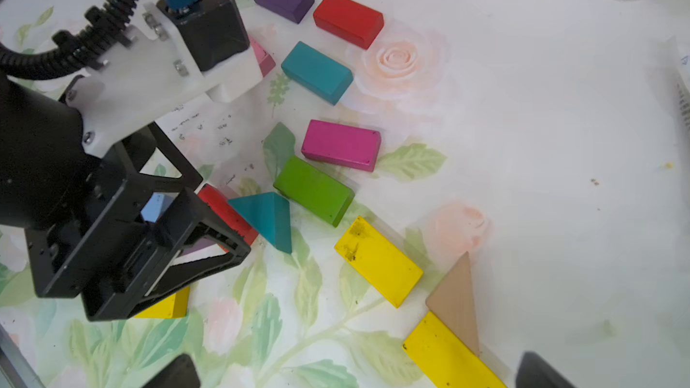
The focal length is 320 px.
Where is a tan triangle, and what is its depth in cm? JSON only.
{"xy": [454, 301], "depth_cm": 19.8}
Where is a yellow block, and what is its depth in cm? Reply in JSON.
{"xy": [454, 368], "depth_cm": 20.0}
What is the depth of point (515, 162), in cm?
24.2
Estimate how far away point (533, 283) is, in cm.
21.8
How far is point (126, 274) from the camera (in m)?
0.16
